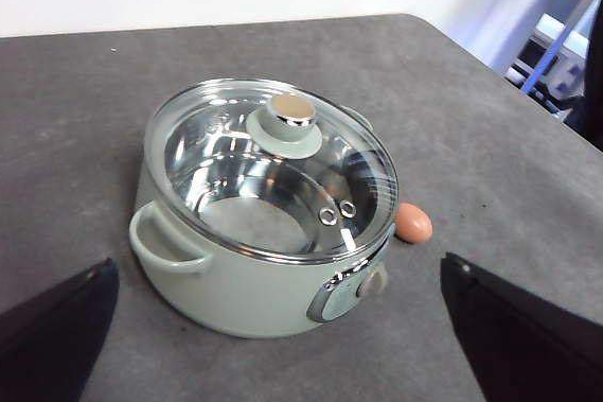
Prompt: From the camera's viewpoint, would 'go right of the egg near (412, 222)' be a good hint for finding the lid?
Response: no

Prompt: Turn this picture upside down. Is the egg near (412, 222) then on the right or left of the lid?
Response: left

